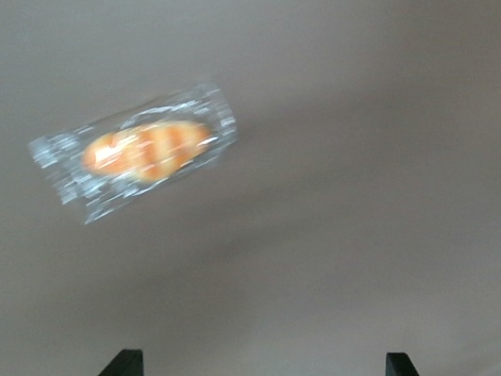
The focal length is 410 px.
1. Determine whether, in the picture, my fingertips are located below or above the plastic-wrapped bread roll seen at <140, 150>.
Below.
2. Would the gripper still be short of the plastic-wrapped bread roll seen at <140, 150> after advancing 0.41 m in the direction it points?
No.
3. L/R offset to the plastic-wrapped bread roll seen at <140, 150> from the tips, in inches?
Left by 6 in.
